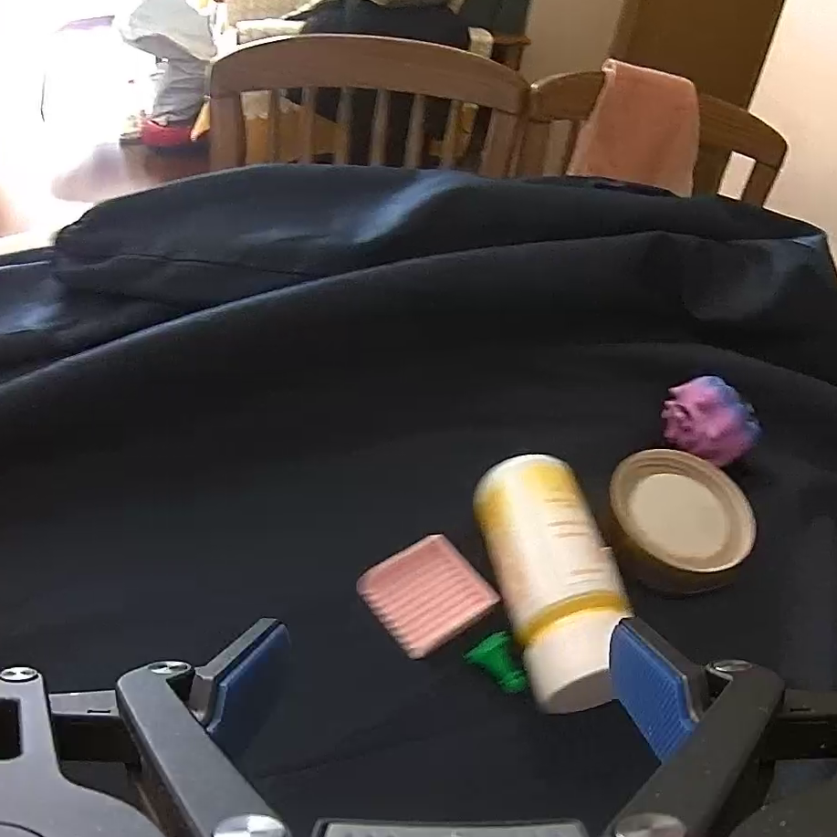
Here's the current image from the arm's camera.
**To keep the purple toy from colliding with the pink comb, which sideways direction in the image should it not be moved, right or left?**
left

**If the bottle @ 550,572 and the purple toy were both pushed leftward across the camera's view, which of the bottle @ 550,572 or the purple toy would be in the lead?**
the bottle

**If the image were rotated by four quarter turns, would the bottle @ 550,572 sit on the right or left?**
right

